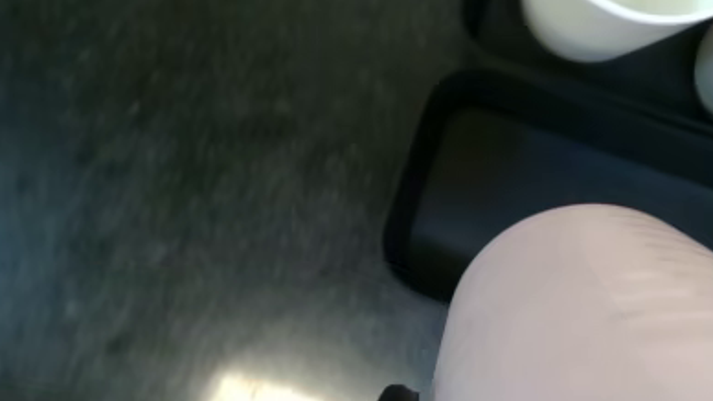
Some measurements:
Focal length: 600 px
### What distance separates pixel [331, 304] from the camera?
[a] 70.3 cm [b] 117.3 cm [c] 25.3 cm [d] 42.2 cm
c

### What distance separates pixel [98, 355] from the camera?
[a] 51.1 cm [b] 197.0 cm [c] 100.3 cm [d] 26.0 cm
d

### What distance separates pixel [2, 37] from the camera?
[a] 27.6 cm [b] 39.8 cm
a

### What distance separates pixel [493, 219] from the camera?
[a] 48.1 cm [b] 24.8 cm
b

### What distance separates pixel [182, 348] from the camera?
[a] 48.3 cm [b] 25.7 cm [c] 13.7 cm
b

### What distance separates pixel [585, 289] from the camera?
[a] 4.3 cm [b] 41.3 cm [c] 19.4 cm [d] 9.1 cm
d

